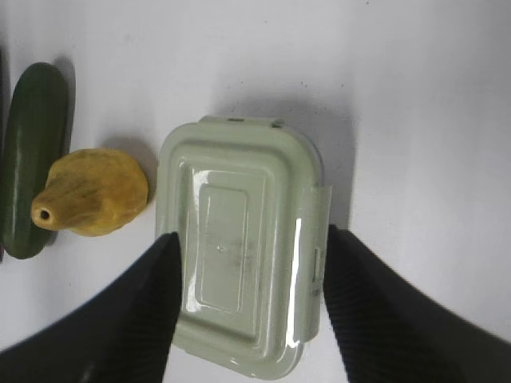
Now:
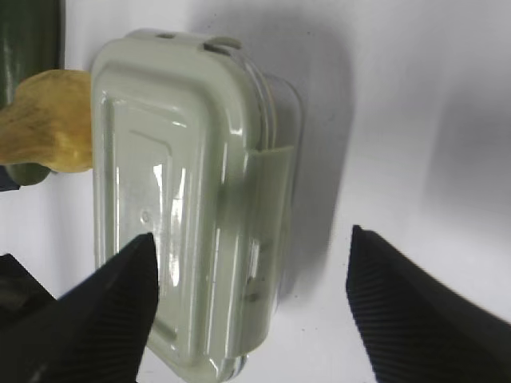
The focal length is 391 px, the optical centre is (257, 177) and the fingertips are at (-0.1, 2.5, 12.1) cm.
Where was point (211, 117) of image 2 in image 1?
[287, 169]
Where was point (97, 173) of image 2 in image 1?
[168, 222]
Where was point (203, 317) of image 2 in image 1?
[280, 314]
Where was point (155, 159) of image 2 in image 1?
[232, 204]
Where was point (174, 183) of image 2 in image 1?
[250, 218]
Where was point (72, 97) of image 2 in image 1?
[112, 169]
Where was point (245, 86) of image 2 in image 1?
[306, 147]
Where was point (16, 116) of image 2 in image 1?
[70, 188]
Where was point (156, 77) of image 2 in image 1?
[236, 146]
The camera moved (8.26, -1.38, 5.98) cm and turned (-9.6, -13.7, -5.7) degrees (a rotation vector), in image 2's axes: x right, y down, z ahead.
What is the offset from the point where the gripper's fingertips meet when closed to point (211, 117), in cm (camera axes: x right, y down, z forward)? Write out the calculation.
In image 1: (287, 169)
Lens distortion: small
Corrected for the turn = (287, 169) rotated by (9.6, 13.7, 5.7) degrees = (390, 108)
Parallax in x = 390 - 211 = 179 px
Pixels from centre = 390 - 257 = 133 px
Depth = (focal length * move right - pixels from centre * move ahead) / parallax = (391 * 8.26 - 133 * 5.98) / 179 = (3229.66 - 795.34) / 179 = 2434.32 / 179 = 13.6 cm
Right of the camera = (x - centre x) * depth / focal length = (211 - 257) * 13.6 / 391 = -1.6 cm
Down from the camera = (y - centre y) * depth / focal length = (117 - 177) * 13.6 / 391 = -2.1 cm
From the fingertips = (right, down, depth) - fingertips = (-1.6, -2.1, 13.6) - (-0.1, 2.5, 12.1) = (-1.5, -4.6, 1.5) cm
Between the fingers? no
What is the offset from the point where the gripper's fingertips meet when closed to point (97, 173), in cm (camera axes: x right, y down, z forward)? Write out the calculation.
In image 1: (168, 222)
Lens distortion: small
Corrected for the turn = (168, 222) rotated by (9.6, 13.7, 5.7) degrees = (263, 152)
Parallax in x = 263 - 97 = 166 px
Pixels from centre = 263 - 257 = 6 px
Depth = (focal length * move right - pixels from centre * move ahead) / parallax = (391 * 8.26 - 6 * 5.98) / 166 = (3229.66 - 35.88) / 166 = 3193.78 / 166 = 19.2 cm
Right of the camera = (x - centre x) * depth / focal length = (97 - 257) * 19.2 / 391 = -7.9 cm
Down from the camera = (y - centre y) * depth / focal length = (173 - 177) * 19.2 / 391 = -0.2 cm
From the fingertips = (right, down, depth) - fingertips = (-7.9, -0.2, 19.2) - (-0.1, 2.5, 12.1) = (-7.8, -2.7, 7.1) cm
Between the fingers? no
